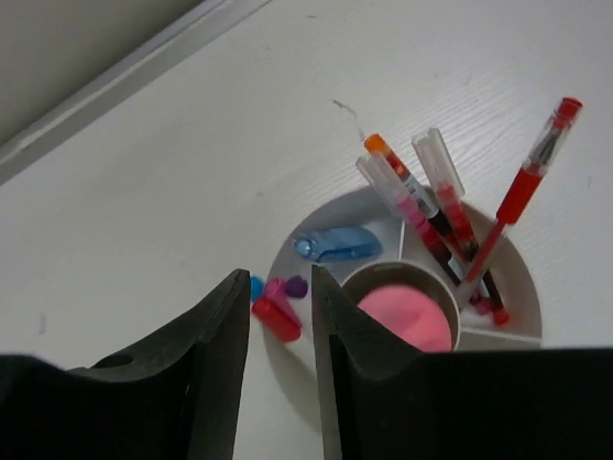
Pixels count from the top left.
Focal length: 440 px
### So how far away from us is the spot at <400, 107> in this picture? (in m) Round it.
approx. 0.34 meters

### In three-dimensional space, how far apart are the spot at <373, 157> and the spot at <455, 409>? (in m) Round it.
approx. 0.19 meters

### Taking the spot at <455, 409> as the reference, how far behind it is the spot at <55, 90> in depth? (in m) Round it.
approx. 0.39 meters

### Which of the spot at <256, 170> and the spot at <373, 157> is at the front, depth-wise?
the spot at <373, 157>

